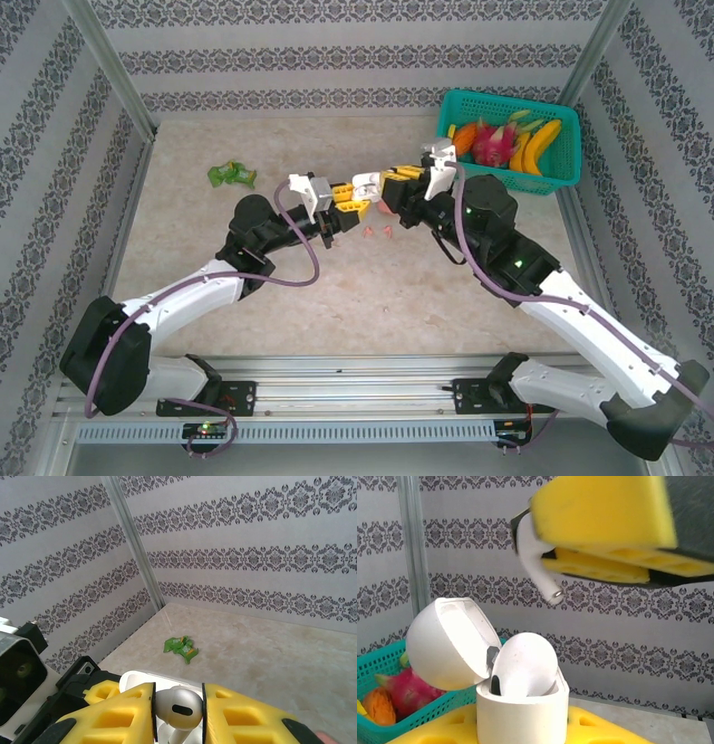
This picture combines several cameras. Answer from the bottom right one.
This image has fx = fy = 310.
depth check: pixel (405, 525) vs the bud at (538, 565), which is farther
pixel (405, 525)
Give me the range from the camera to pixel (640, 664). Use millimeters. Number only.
687
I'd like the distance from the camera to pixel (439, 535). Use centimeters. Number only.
75
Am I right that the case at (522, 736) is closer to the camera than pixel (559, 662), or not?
Yes
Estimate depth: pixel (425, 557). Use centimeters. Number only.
78
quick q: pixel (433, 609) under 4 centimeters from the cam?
No
